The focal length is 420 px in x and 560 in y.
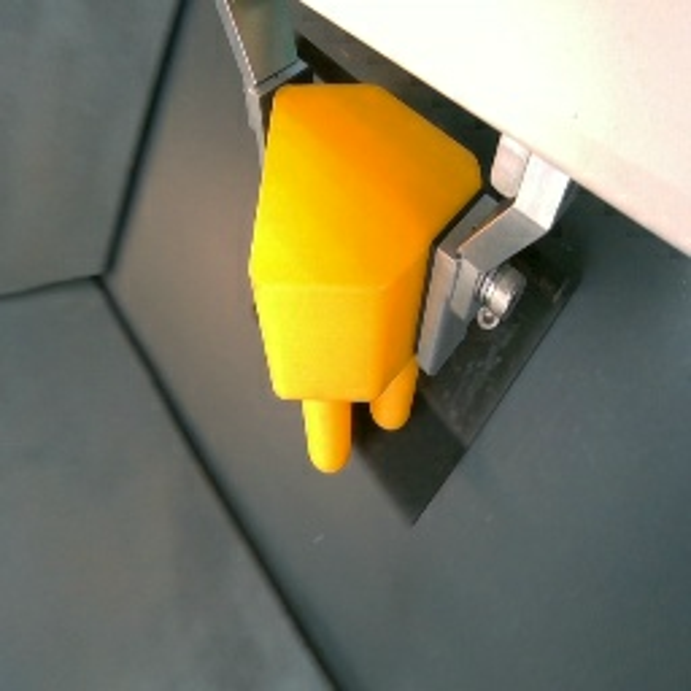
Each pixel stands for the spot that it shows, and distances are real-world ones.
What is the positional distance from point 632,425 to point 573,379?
0.026m

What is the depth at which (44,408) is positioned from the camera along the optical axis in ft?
1.078

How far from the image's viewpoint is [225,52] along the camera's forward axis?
277 mm

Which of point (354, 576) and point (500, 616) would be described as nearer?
point (500, 616)

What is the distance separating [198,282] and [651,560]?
28.7 cm

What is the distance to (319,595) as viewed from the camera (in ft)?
0.889

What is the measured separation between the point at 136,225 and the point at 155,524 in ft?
0.583

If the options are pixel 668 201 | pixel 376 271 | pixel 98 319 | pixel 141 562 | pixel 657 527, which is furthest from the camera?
pixel 98 319

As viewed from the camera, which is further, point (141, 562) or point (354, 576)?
point (141, 562)

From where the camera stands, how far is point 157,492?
303mm

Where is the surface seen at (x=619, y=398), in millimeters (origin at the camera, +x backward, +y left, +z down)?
(-177, -119, 17)

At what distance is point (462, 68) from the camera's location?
7.5cm

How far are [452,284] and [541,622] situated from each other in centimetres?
16.2

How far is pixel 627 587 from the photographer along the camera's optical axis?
181 millimetres

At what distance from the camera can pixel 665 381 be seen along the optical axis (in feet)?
0.552

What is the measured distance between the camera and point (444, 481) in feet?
0.654

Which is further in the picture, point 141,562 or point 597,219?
point 141,562

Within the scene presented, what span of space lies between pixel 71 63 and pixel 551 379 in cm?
34.7

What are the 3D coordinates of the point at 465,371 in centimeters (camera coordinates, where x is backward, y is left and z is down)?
(-20.4, -6.2, 0.9)

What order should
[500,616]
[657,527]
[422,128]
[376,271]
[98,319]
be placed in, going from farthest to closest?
[98,319]
[500,616]
[657,527]
[422,128]
[376,271]

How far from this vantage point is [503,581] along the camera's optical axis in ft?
0.684

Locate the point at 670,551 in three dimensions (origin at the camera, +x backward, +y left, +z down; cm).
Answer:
(-17.2, -13.7, 6.4)

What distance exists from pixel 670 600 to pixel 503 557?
0.065 m
